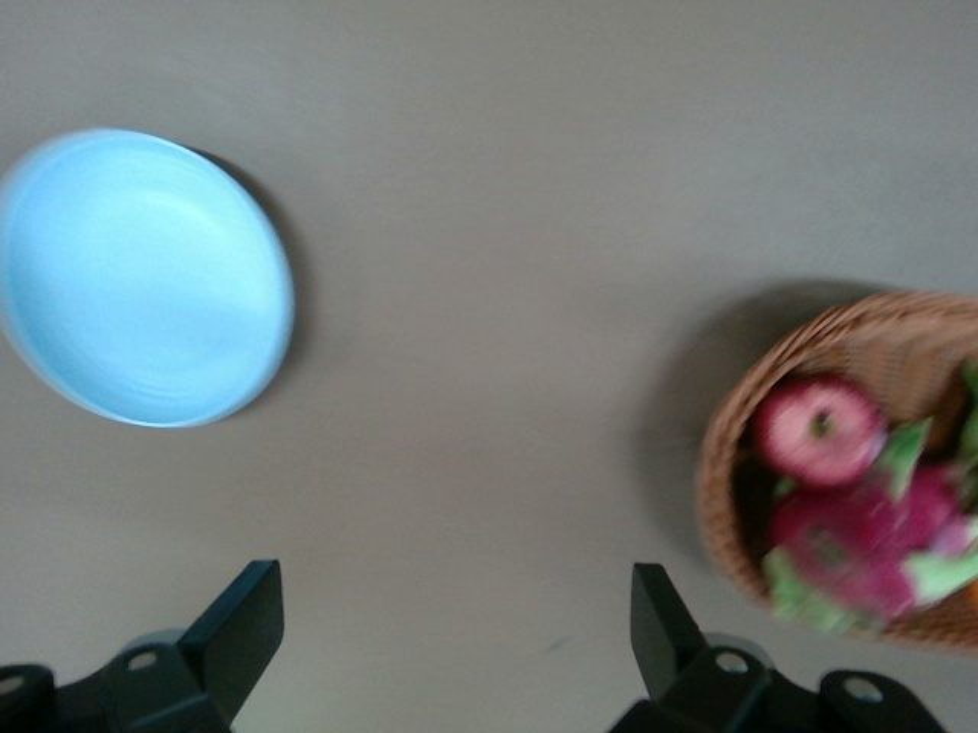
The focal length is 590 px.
- How wide should I open the fingers to get around the apple in inches? A rough figure will do. Reply in plain English.
- Width-wise, the apple comes in at 3 inches.
- In the actual world, the apple at x=819, y=428 is how far from the blue plate at x=147, y=283 in inches? A rough figure will do. Reply in plain English.
- Going straight from the apple at x=819, y=428 to the blue plate at x=147, y=283 covers 18 inches.
- Tell me which of the apple and the blue plate sits nearer to the lens. Reply in plain English.
- Of the apple and the blue plate, nearest the camera position is the apple.
